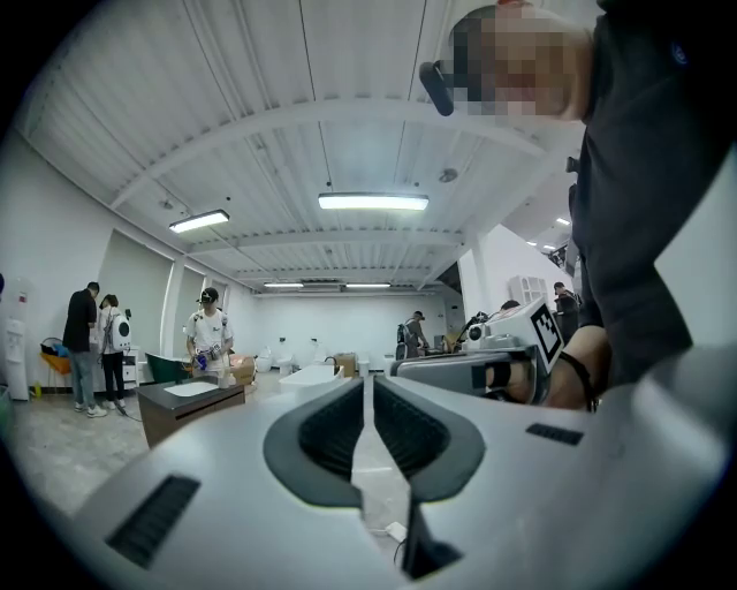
Find the distance between the surface at (453, 270) and the camera.
1) 8.21 metres
2) 17.52 metres
3) 3.85 metres
3
Find the distance between the surface at (434, 197) and the camera.
1) 3.63 metres
2) 1.11 metres
3) 0.62 metres
4) 2.01 metres
4
Find the distance between the surface at (381, 265) and the camera.
1) 2.16 metres
2) 4.29 metres
2
Find the distance between the surface at (470, 239) and the camera.
1) 5.75 metres
2) 2.64 metres
2
